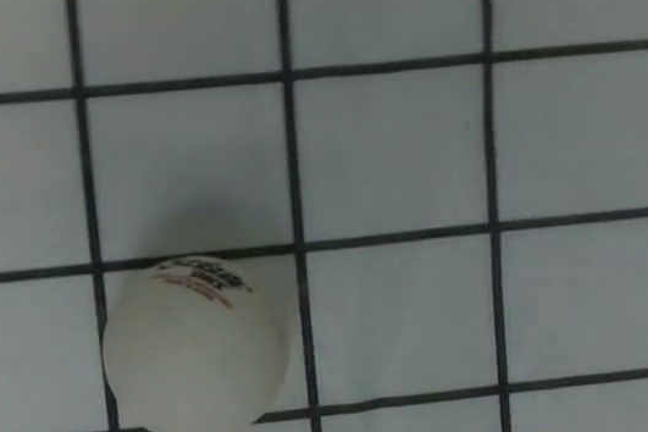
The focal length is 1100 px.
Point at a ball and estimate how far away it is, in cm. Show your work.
Location: (195, 345)
Opposite edges: (103, 349), (288, 349)
Size in the image = 288 - 103 = 185 px
Actual size ≈ 3.9 cm
Depth = focal length * actual size / size in the image = 1100 * 3.9 / 185 = 23.2 cm
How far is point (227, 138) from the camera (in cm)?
25.1
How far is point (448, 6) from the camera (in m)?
0.253
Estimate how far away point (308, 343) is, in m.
0.258
